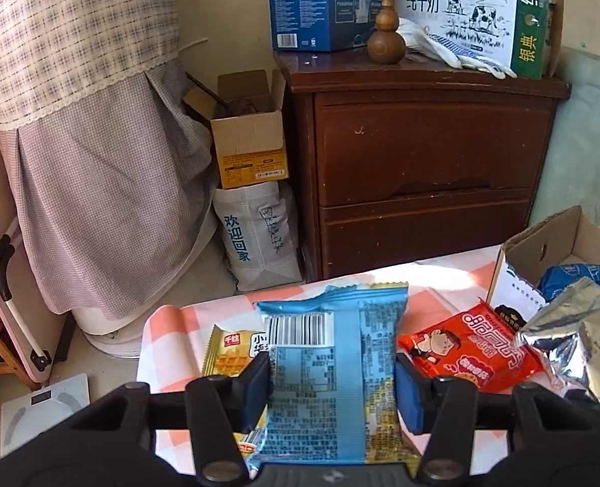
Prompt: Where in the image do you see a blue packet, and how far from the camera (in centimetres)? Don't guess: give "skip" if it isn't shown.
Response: (333, 367), 13.4 cm

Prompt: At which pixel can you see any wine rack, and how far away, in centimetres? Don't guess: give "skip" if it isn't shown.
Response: skip

